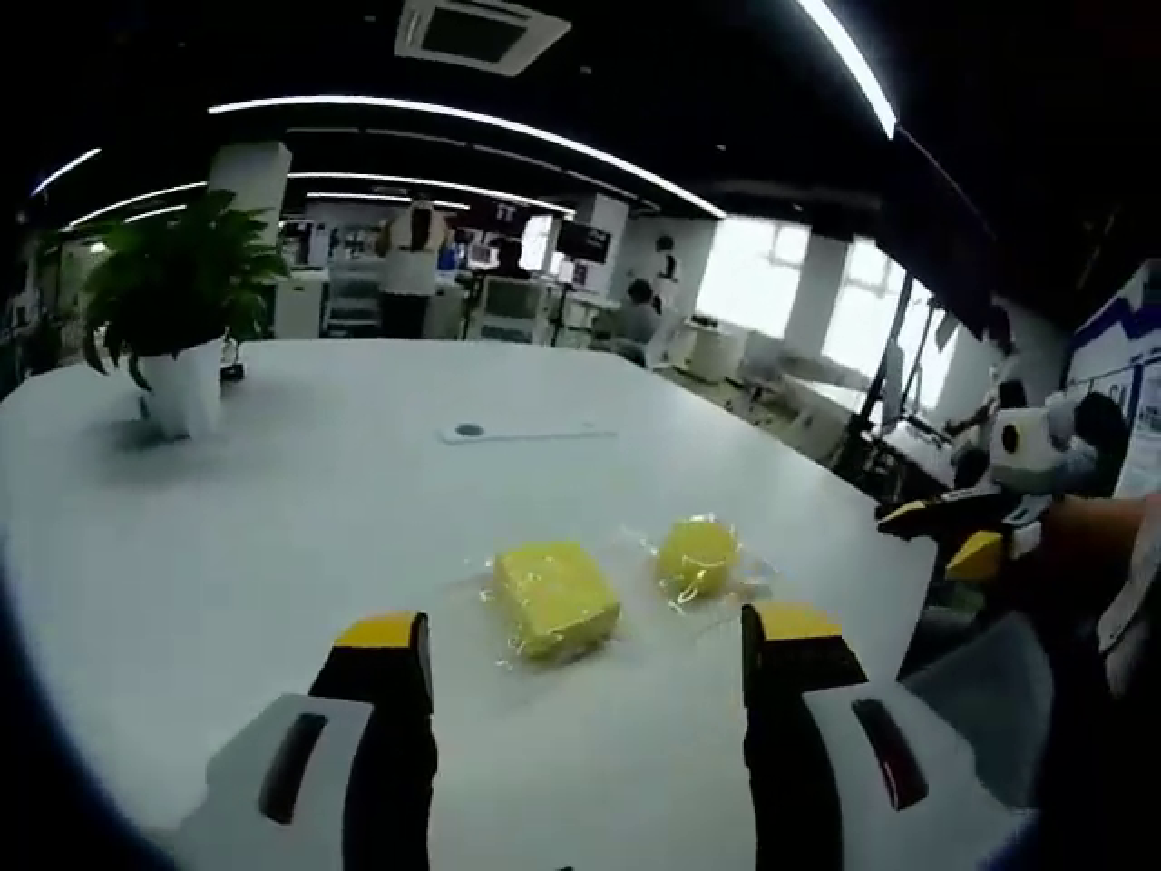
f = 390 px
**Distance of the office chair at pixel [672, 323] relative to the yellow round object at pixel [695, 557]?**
3.223 m.

